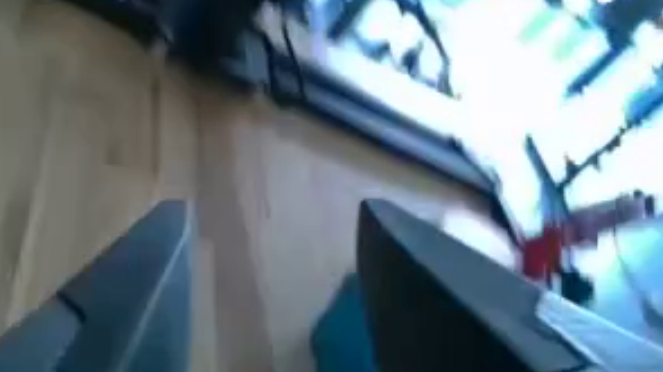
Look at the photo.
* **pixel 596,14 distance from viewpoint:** 300 cm
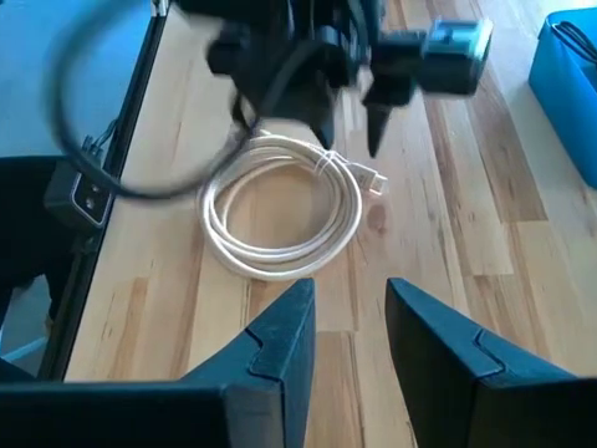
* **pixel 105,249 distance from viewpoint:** 38 cm
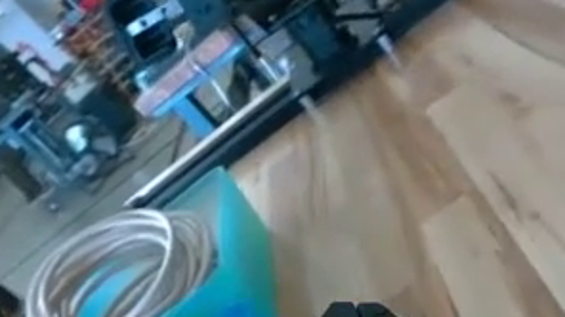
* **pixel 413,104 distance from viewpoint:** 55 cm
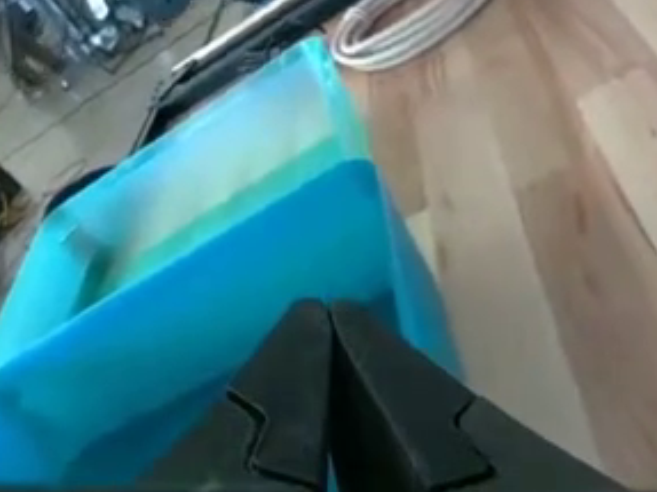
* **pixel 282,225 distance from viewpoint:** 36 cm
